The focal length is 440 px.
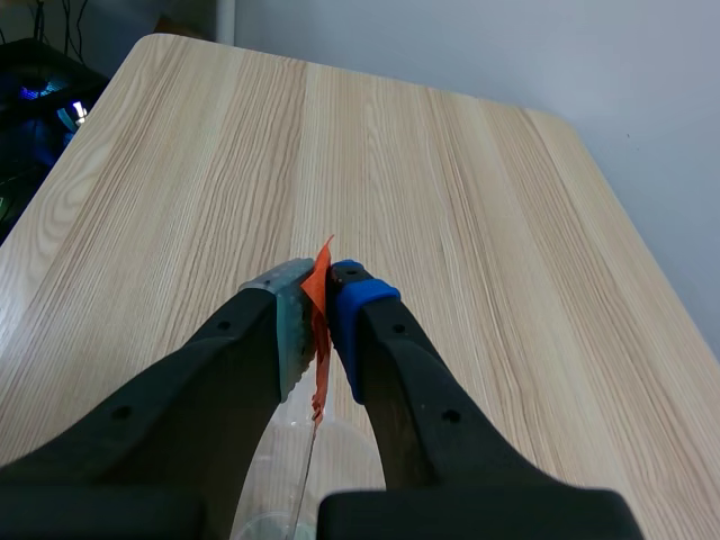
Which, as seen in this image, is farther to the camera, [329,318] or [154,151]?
[154,151]

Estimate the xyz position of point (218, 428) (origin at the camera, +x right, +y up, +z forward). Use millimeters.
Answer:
(-26, -28, 77)

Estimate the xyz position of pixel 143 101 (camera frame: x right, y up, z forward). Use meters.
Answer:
(-0.229, 0.170, 0.448)

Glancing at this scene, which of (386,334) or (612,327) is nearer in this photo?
(386,334)

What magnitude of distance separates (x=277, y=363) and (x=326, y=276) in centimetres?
2.7

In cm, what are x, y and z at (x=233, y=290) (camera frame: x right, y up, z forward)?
(-10.0, -1.8, 33.2)

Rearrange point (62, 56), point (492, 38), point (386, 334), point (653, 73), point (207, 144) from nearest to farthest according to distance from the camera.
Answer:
point (386, 334)
point (207, 144)
point (653, 73)
point (492, 38)
point (62, 56)

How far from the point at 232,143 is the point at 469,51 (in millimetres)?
423

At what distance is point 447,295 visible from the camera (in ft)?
1.242

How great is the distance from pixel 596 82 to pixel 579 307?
14.63 inches

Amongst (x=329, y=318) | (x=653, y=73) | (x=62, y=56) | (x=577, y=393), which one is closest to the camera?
(x=329, y=318)

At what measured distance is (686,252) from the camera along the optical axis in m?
0.657

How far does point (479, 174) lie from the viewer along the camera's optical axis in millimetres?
506

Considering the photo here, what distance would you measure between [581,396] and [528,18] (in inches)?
20.41

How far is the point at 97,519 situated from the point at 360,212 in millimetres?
387

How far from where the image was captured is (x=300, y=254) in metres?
0.369

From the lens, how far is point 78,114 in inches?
35.55

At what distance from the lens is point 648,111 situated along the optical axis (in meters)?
0.587

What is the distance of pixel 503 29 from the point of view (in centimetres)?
62.6

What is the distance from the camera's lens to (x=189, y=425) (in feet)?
0.219

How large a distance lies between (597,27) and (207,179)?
1.735ft

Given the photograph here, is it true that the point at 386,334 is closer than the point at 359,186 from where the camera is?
Yes

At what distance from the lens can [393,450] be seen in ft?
0.250
